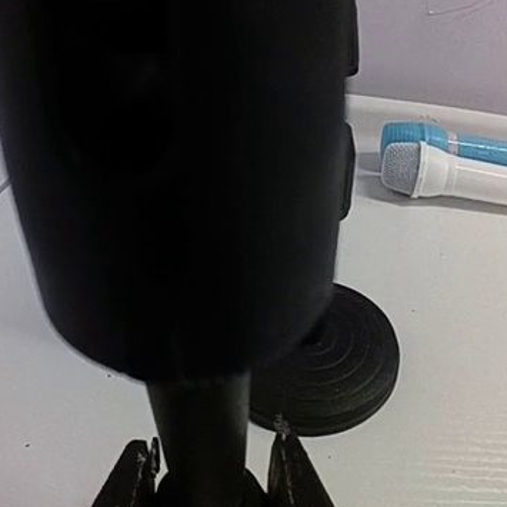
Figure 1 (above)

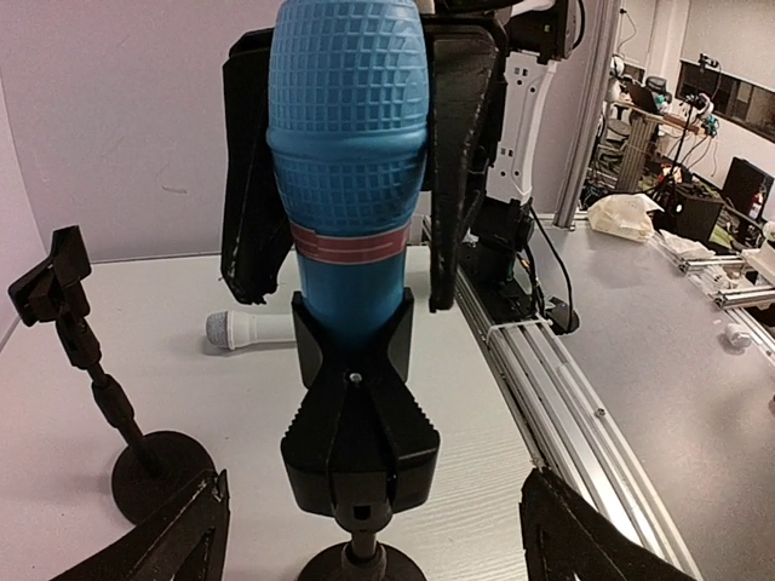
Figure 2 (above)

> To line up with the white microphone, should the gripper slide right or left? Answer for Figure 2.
Left.
